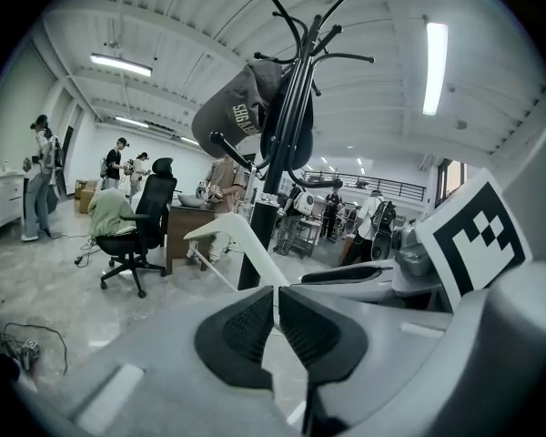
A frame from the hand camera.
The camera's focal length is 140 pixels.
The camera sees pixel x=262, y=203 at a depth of 273 millimetres.
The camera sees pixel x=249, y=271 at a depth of 285 millimetres.
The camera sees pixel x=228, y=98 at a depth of 218 millimetres.
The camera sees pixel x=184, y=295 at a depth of 1080 millimetres.
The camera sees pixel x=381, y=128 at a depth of 1915 millimetres.
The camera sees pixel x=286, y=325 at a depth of 92 millimetres.
